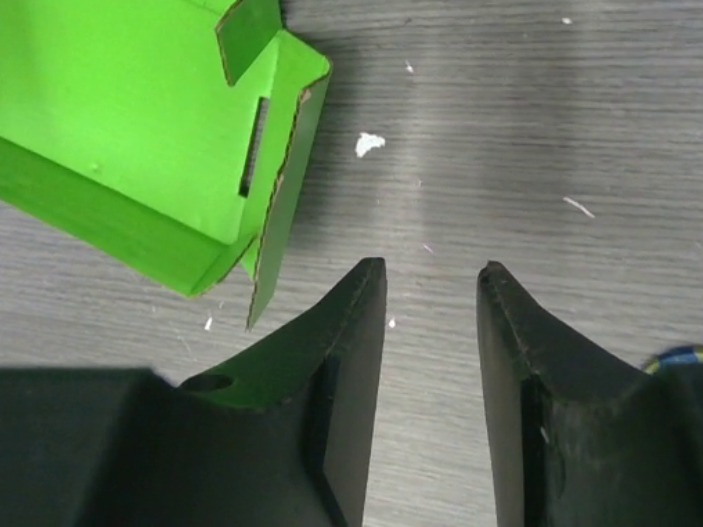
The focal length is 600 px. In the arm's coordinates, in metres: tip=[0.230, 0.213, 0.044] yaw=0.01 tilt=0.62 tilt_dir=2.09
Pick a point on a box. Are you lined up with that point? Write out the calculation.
Box: pixel (69, 4)
Going straight down, the gripper lands at: (467, 225)
Offset right in the image: about -0.132 m
Offset up in the image: about 0.063 m
Image right, in the arm's axes = (cos(yaw), sin(yaw)) = (cos(0.01), sin(0.01)) = (1.000, 0.010)
Image up, in the arm's axes = (-sin(yaw), cos(yaw)) = (-0.010, 1.000)
Move = offset right * image right + offset up * image up = -0.132 * (1.000, 0.010) + 0.063 * (-0.010, 1.000) = (-0.133, 0.062) m
Goal = tip + move = (0.230, 0.213) + (-0.133, 0.062) = (0.097, 0.275) m
Distance to move = sqrt((-0.133)^2 + 0.062^2) = 0.147 m
Lined up (within 0.02 m)? 0.147 >= 0.02, so no
